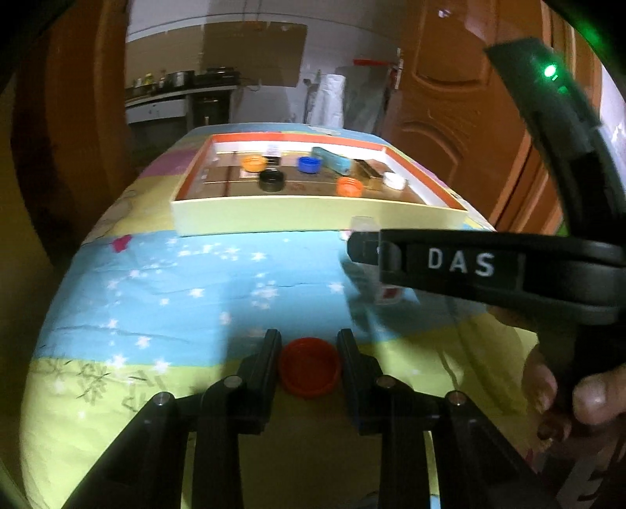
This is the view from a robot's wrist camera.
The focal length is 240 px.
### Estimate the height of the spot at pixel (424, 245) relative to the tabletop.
~84 millimetres.

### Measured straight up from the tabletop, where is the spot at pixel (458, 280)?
~84 millimetres.

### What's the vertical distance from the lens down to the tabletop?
~118 millimetres.

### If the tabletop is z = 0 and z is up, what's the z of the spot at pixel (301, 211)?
~20 millimetres.

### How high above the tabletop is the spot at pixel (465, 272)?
~87 millimetres.

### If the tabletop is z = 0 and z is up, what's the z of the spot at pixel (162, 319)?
~0 millimetres.

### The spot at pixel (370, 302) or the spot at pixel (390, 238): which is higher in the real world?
The spot at pixel (390, 238).

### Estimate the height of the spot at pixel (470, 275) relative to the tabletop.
~87 millimetres.

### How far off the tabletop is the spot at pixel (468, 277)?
~86 millimetres.

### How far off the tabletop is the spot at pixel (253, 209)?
~22 millimetres.

